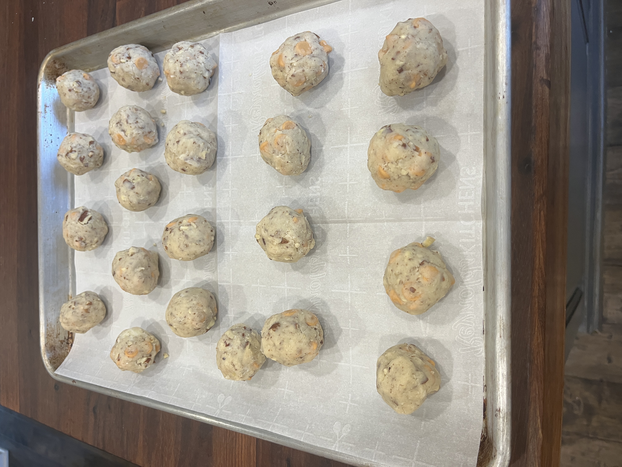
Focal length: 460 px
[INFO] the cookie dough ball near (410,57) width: 2.0 in
